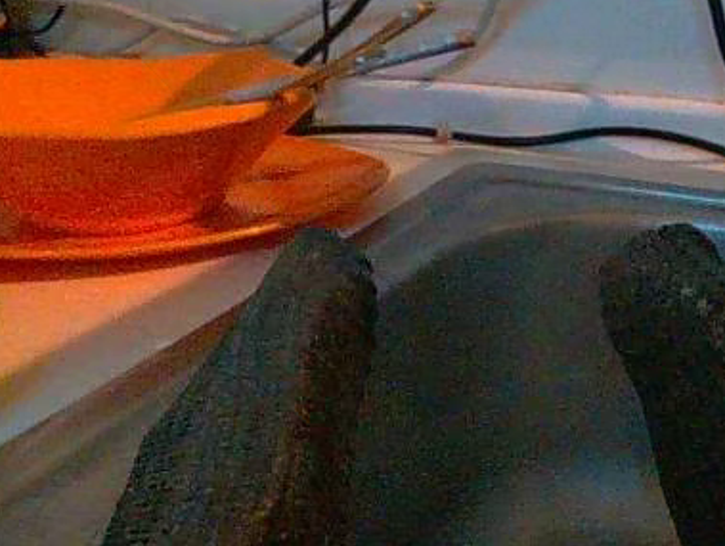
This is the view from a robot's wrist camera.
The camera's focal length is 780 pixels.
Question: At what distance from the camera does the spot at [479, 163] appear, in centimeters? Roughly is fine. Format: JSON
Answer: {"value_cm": 43}

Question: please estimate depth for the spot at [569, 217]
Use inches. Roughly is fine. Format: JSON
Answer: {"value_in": 14}

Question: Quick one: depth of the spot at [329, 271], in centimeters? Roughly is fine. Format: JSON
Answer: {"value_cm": 9}

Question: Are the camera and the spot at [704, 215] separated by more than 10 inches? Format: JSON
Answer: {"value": true}

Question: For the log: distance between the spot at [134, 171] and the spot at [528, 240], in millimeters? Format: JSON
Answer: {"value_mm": 174}

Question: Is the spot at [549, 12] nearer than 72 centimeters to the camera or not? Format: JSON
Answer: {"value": true}

